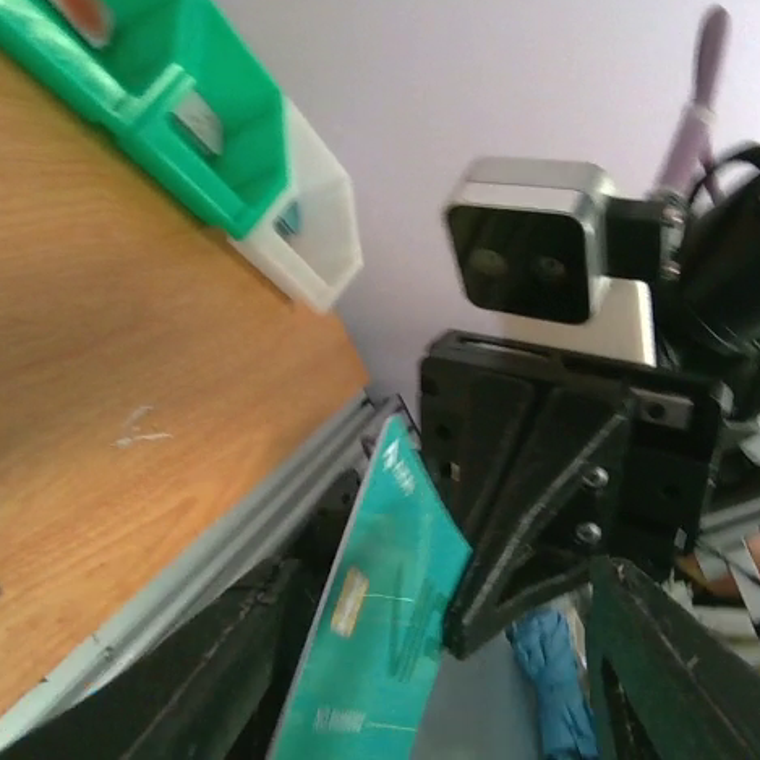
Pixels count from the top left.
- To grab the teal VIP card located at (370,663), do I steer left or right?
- Left.
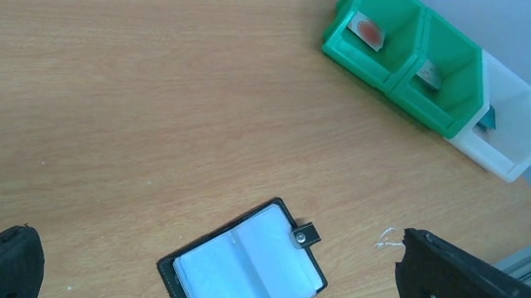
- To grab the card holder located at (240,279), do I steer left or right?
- Right.
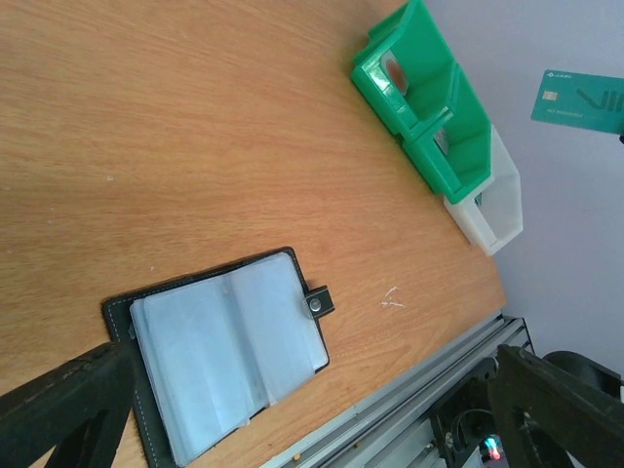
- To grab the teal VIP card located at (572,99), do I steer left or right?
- Right.
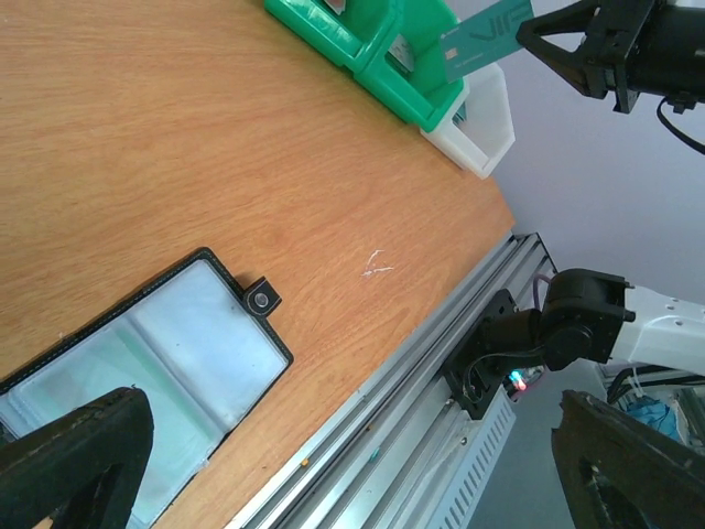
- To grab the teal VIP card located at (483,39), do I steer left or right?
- Right.
